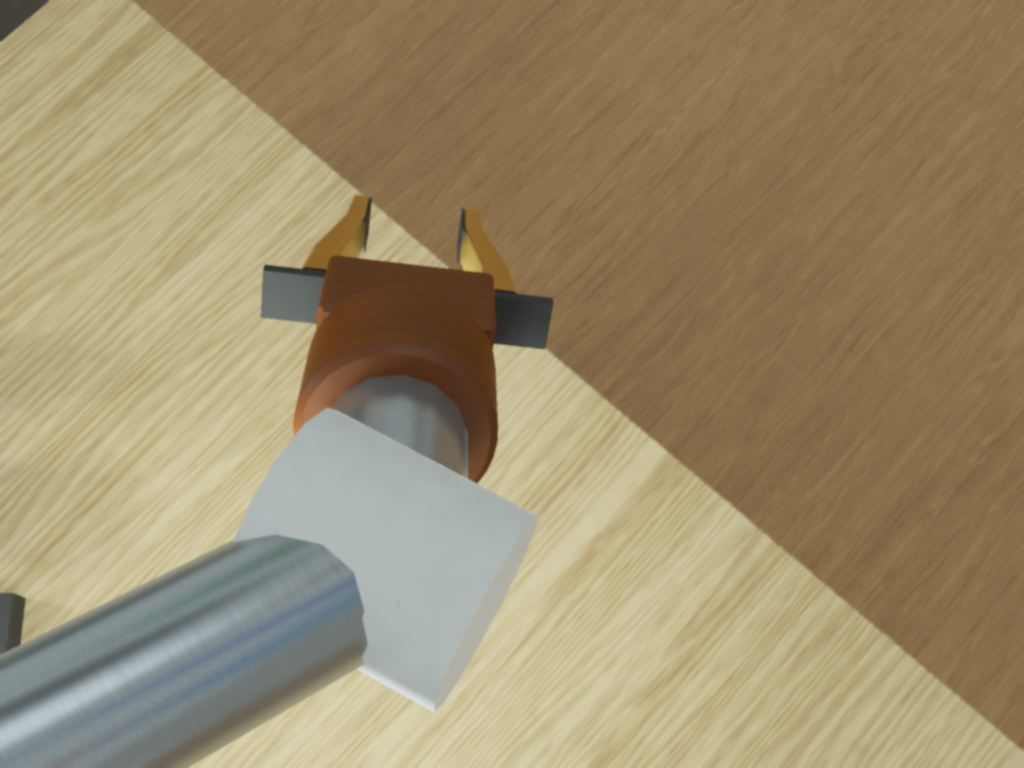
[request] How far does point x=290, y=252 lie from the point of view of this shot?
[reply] Approximately 92.8 cm
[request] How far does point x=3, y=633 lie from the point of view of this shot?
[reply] Approximately 81.7 cm
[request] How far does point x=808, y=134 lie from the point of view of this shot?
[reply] Approximately 176.6 cm
